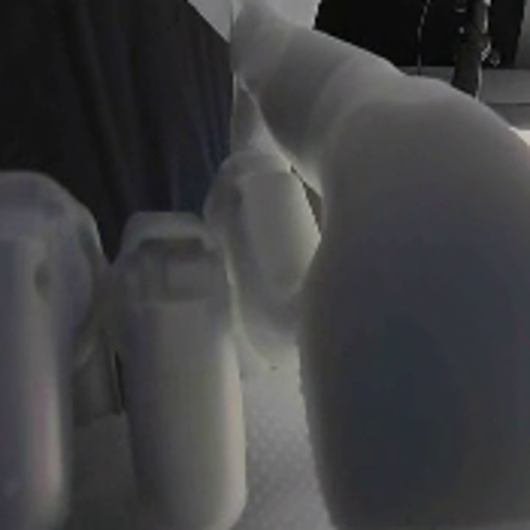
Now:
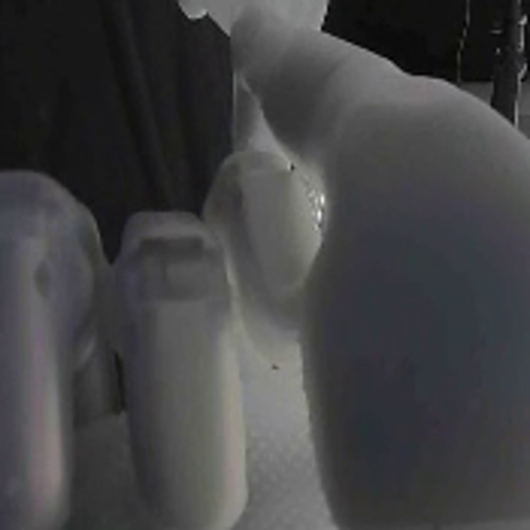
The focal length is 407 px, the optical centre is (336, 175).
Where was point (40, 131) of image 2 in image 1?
out of view
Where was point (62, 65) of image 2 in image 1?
[9, 35]
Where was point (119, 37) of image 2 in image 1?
[71, 8]
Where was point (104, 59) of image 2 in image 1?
[55, 30]
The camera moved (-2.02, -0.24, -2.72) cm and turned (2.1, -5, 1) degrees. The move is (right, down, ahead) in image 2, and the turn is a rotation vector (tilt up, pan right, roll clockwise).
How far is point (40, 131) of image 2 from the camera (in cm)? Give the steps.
Match in image 1: out of view, so can't triangulate
Depth ≈ 65.5 cm
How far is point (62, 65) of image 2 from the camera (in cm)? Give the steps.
Match in image 1: (9, 35)
Lens distortion: too large to triangulate
Depth ≈ 70.0 cm
